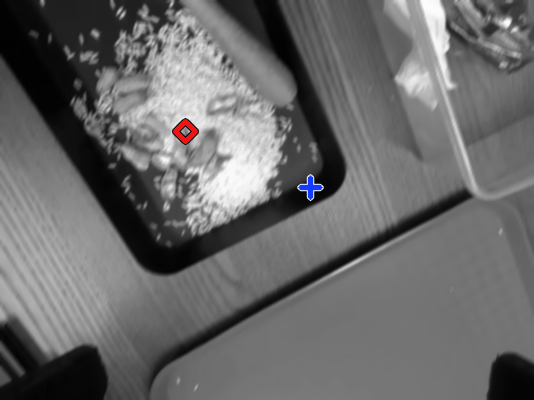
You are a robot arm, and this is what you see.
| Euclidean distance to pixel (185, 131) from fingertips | 0.27 m. |
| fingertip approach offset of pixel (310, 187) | 0.27 m. |
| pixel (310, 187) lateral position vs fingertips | Right: 0.01 m. |
